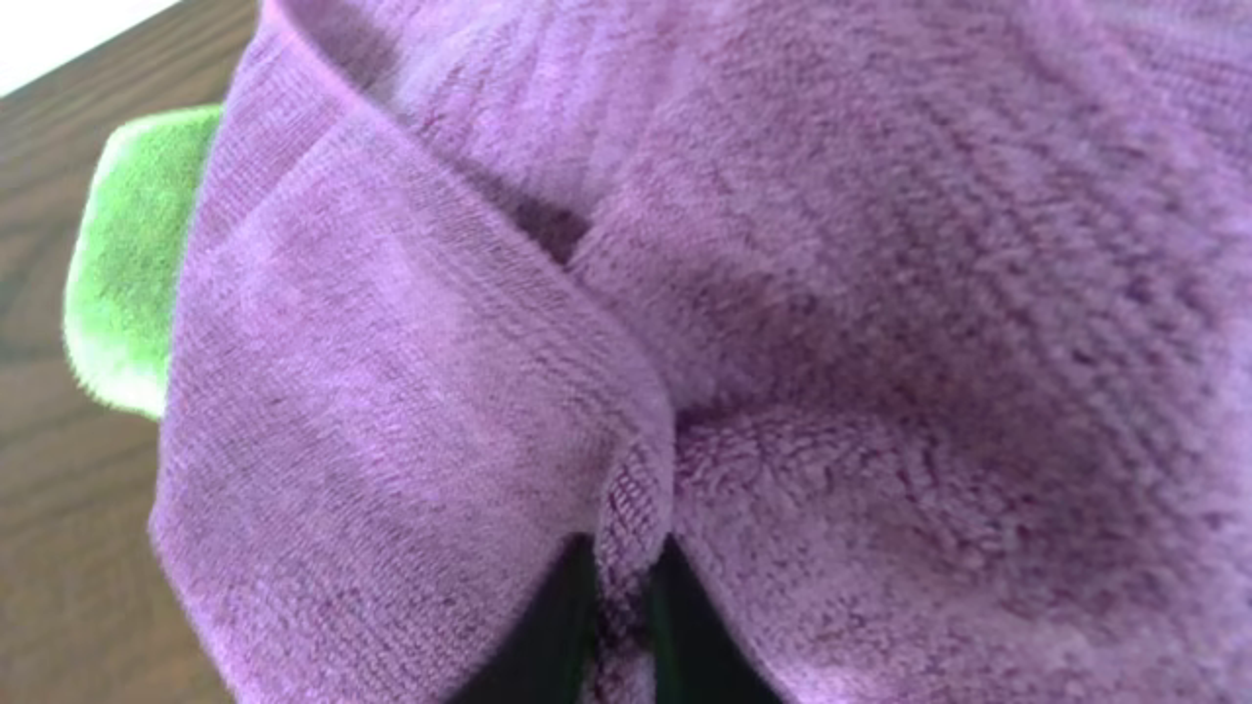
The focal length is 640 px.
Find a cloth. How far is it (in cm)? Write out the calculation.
Position in the image: (141, 198)
Edge pixels: (103, 404), (159, 114)
Apparent span = sqrt((159 - 103)**2 + (404 - 114)**2) = 295 px
True span ~ 7.9 cm
Distance = focal length * true span / apparent span = 640 * 7.9 / 295 = 17.1 cm
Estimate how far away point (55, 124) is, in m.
0.217
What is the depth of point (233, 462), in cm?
13.2
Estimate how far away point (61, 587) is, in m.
0.176
